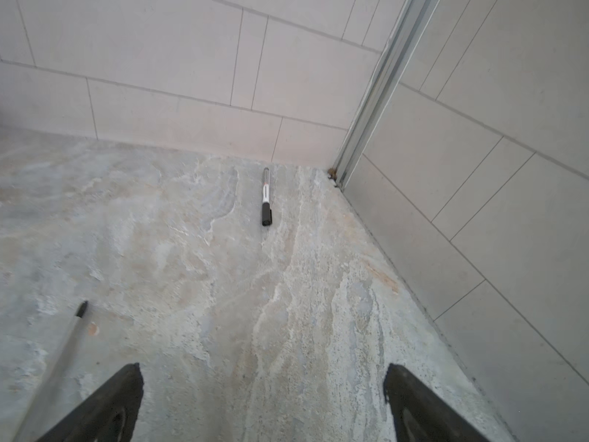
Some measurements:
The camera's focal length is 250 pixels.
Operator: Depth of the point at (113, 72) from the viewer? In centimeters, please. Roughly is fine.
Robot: 34
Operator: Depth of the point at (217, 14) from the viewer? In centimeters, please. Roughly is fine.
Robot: 34
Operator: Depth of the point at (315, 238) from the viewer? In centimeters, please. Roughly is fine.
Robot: 34
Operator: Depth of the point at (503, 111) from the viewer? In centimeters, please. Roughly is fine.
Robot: 31
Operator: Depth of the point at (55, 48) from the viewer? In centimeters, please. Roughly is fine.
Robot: 30
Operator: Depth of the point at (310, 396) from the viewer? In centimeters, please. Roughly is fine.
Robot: 19
